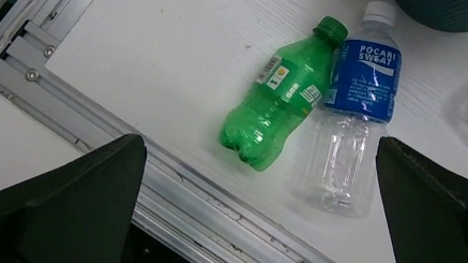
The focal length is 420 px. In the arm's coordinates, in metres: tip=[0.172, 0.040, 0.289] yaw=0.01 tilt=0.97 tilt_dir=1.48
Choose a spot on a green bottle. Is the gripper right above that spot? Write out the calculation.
Green bottle: at (292, 83)
Spot straight below the gripper: (232, 135)
Offset right in the image ≈ 0.052 m
Offset up in the image ≈ 0.046 m
Image right, in the arm's axes = (cos(yaw), sin(yaw)) = (cos(0.01), sin(0.01)) = (1.000, 0.010)
Image up, in the arm's axes = (-sin(yaw), cos(yaw)) = (-0.010, 1.000)
Move = offset right × image right + offset up × image up = 0.052 × (1.000, 0.010) + 0.046 × (-0.010, 1.000) = (0.052, 0.047) m
Target = tip + move = (0.172, 0.040) + (0.052, 0.047) = (0.224, 0.087) m
Distance to move = √(0.052² + 0.047²) = 0.070 m
Lined up (within 0.02 m)? 0.070 ≥ 0.02, so no
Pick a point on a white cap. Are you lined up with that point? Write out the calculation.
White cap: at (378, 12)
Spot straight below the gripper: (232, 135)
Offset right in the image ≈ 0.141 m
Offset up in the image ≈ 0.119 m
Image right, in the arm's axes = (cos(yaw), sin(yaw)) = (cos(0.01), sin(0.01)) = (1.000, 0.010)
Image up, in the arm's axes = (-sin(yaw), cos(yaw)) = (-0.010, 1.000)
Move = offset right × image right + offset up × image up = 0.141 × (1.000, 0.010) + 0.119 × (-0.010, 1.000) = (0.140, 0.120) m
Target = tip + move = (0.172, 0.040) + (0.140, 0.120) = (0.312, 0.160) m
Distance to move = √(0.140² + 0.120²) = 0.184 m
Lined up (within 0.02 m)? 0.184 ≥ 0.02, so no
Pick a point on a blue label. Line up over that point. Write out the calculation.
Blue label: at (363, 87)
Spot straight below the gripper: (232, 135)
Offset right in the image ≈ 0.118 m
Offset up in the image ≈ 0.044 m
Image right, in the arm's axes = (cos(yaw), sin(yaw)) = (cos(0.01), sin(0.01)) = (1.000, 0.010)
Image up, in the arm's axes = (-sin(yaw), cos(yaw)) = (-0.010, 1.000)
Move = offset right × image right + offset up × image up = 0.118 × (1.000, 0.010) + 0.044 × (-0.010, 1.000) = (0.118, 0.045) m
Target = tip + move = (0.172, 0.040) + (0.118, 0.045) = (0.290, 0.085) m
Distance to move = √(0.118² + 0.045²) = 0.126 m
Already lined up (within 0.02 m)? 0.126 ≥ 0.02, so no
